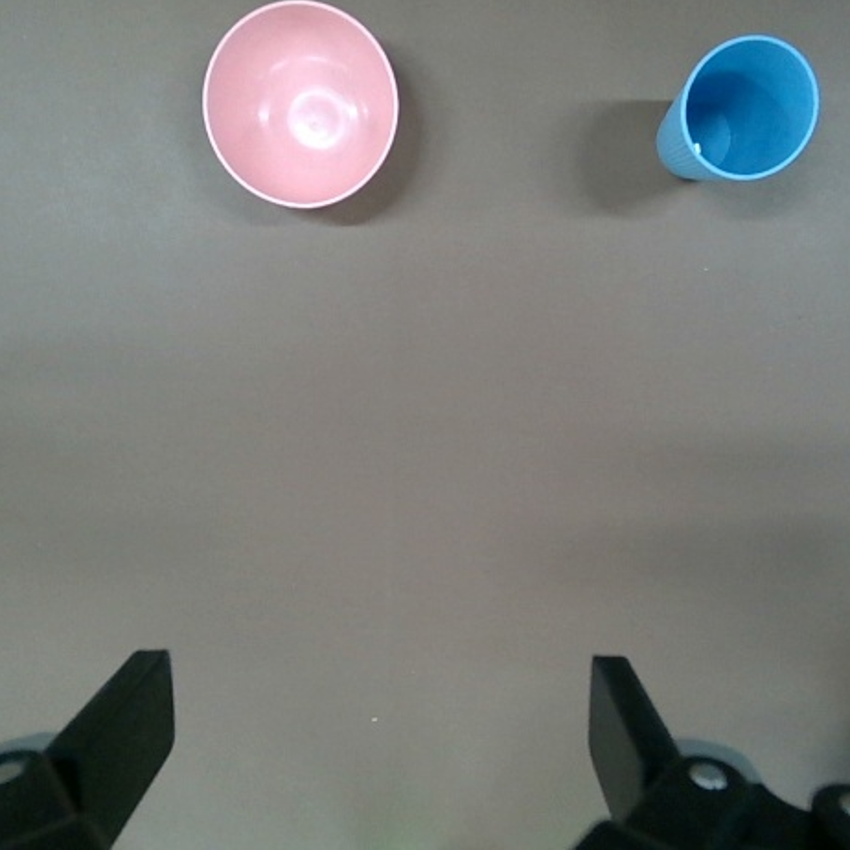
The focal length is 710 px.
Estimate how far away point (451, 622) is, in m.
0.613
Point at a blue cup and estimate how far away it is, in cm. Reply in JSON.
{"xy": [744, 118], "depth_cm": 50.3}
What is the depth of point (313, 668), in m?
0.626
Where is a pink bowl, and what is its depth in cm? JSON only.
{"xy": [302, 87], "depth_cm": 52.6}
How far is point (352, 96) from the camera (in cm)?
52.4
